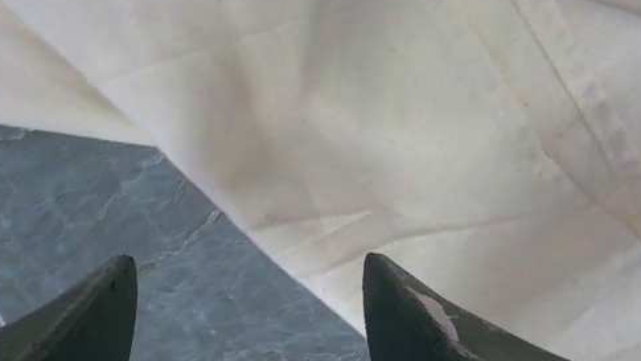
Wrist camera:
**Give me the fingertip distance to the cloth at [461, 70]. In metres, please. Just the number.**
0.095

